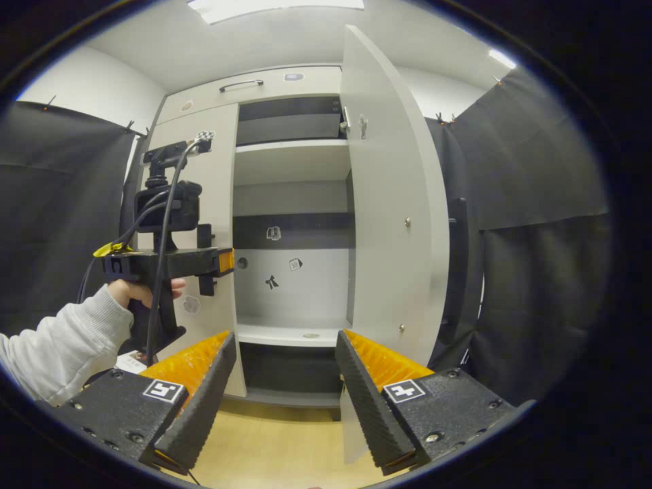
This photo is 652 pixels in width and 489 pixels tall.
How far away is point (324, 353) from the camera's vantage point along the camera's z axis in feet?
2.29

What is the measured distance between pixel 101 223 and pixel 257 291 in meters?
0.94

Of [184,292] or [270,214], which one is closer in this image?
[184,292]

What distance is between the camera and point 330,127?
1.821 ft

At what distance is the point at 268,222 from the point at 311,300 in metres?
0.31

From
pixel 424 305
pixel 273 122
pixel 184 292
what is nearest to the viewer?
pixel 424 305

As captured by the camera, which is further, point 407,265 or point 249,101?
point 249,101

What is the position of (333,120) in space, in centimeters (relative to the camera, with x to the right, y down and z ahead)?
(3.9, -38.5, 51.6)

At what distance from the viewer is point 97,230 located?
62.7 cm

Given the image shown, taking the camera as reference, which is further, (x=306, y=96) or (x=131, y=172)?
(x=131, y=172)

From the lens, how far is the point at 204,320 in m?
0.38

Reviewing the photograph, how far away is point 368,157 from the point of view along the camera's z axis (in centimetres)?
26.8

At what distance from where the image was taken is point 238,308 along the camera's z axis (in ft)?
2.15

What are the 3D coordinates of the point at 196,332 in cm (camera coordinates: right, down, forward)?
(-27.7, 22.3, 38.4)

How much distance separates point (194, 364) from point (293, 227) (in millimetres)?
579

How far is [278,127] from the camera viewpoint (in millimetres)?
531

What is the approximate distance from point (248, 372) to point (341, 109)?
3.003 ft

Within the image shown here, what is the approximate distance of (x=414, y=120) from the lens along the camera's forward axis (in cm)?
13.2

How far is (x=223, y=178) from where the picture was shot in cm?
38.0

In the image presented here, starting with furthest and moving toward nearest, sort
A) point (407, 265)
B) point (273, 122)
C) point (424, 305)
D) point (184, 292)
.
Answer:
point (273, 122) → point (184, 292) → point (407, 265) → point (424, 305)

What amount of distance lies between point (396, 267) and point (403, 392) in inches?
5.41

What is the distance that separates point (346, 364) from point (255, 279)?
0.59m

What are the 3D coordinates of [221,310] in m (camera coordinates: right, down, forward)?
(-0.206, 0.154, 0.385)
